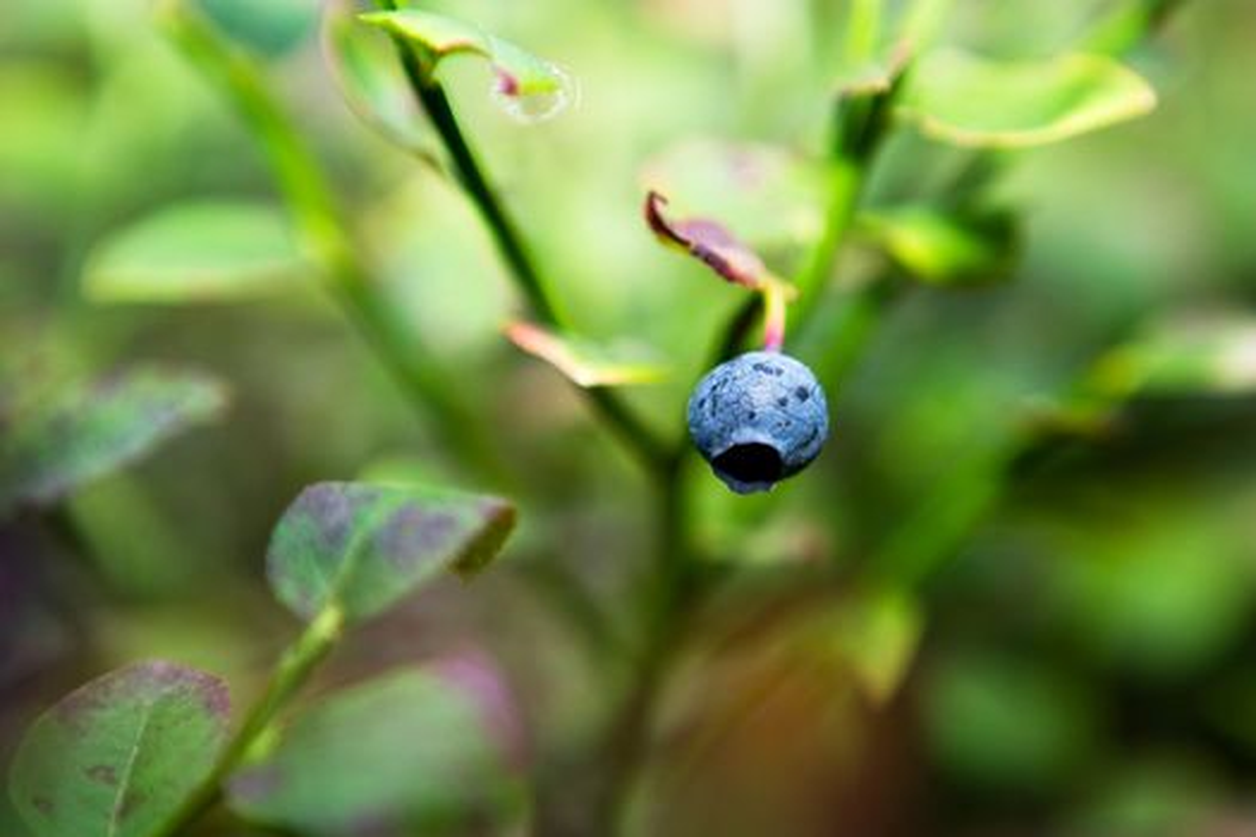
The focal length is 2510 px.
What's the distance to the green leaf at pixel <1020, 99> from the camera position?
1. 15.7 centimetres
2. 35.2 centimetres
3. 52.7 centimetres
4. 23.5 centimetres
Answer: 1. 15.7 centimetres
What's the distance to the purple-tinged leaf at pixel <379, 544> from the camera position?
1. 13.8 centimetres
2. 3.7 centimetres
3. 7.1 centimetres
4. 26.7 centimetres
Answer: 1. 13.8 centimetres
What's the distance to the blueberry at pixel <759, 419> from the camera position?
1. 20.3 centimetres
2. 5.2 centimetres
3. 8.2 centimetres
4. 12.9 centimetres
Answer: 4. 12.9 centimetres
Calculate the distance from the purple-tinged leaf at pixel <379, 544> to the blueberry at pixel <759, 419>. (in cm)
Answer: 2.3 centimetres
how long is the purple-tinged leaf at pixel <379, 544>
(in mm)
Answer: 14 millimetres
